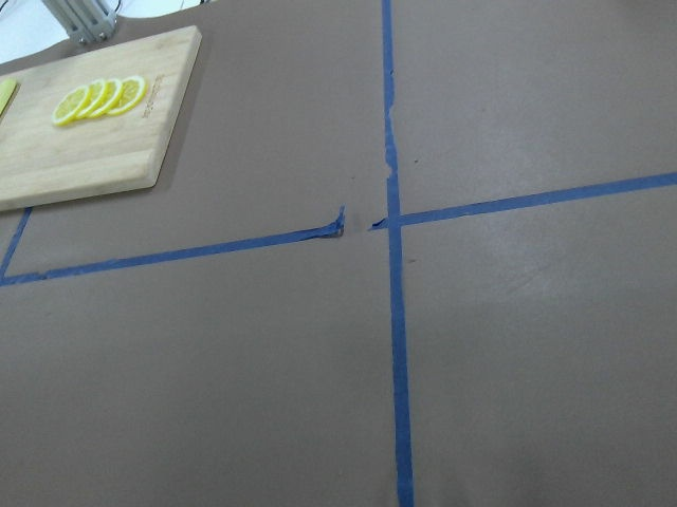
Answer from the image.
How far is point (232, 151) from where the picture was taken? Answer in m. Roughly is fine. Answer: 0.48
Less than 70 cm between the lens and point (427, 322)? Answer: yes
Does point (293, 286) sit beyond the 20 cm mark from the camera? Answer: yes
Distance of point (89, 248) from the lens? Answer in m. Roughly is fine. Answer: 0.47
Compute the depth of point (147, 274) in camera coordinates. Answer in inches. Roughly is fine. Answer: 17
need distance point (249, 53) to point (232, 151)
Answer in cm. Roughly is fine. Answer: 15
